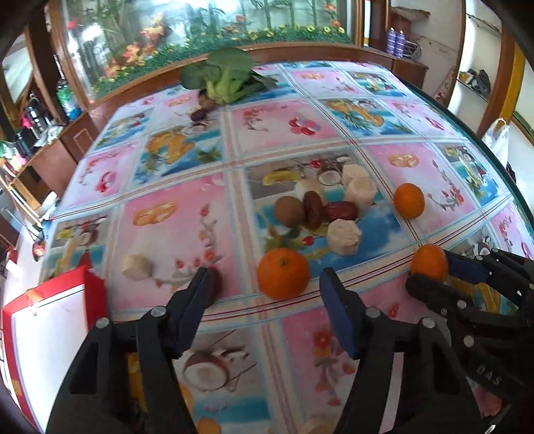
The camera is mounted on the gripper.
**Let's figure out how wide the brown fruit located at column 289, row 211 is. In inches, please. Tell me briefly.**
Probably around 1 inch.

**Give the depth of the brown fruit located at column 289, row 211 relative to the camera. In inches, please. Tell me briefly.**
6 inches, roughly.

**Checking: how far is the lone pale chunk located at column 137, row 266 from my camera right now? In inches, please. Tell me briefly.**
That's 5 inches.

